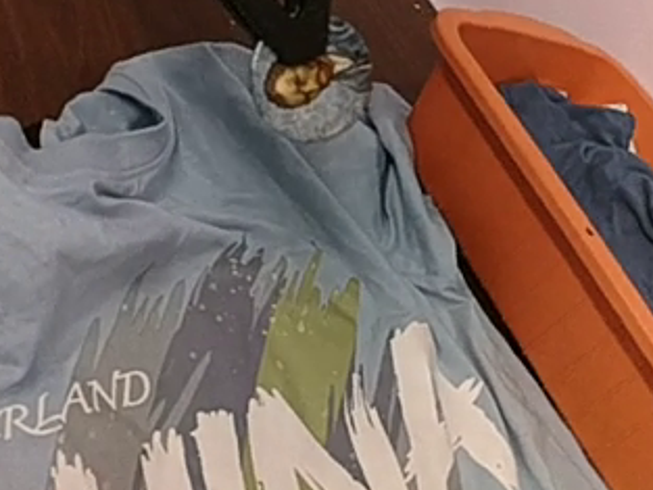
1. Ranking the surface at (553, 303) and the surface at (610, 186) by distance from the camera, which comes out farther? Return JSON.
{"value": "surface at (610, 186)"}
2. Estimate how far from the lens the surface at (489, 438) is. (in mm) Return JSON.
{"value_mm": 370}
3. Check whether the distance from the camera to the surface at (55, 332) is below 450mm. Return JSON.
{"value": true}
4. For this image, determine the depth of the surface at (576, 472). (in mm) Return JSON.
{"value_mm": 391}
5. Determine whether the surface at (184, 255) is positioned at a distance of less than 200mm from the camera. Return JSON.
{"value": false}
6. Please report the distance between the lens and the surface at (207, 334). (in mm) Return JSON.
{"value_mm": 329}
